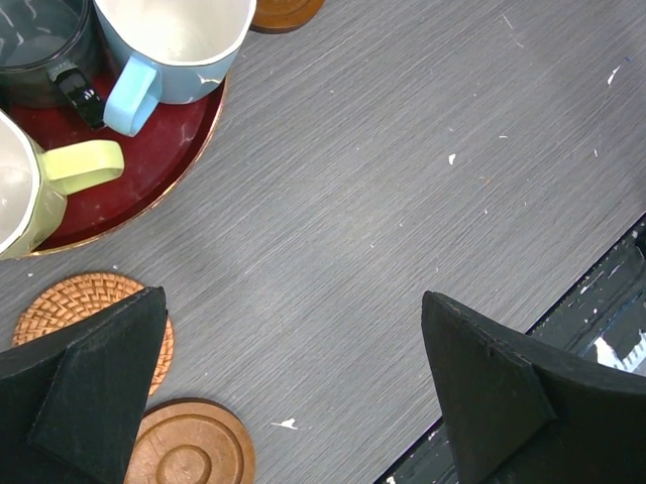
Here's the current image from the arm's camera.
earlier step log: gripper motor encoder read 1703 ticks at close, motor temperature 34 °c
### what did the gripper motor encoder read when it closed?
the encoder read 1703 ticks at close.

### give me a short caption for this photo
gripper over a grey wood-grain surface

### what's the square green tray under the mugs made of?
the tray is round and dark red, material unclear

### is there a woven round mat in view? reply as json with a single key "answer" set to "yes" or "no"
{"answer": "yes"}

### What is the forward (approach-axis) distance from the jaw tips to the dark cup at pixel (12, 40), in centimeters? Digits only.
21.0

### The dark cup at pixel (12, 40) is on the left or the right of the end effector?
left

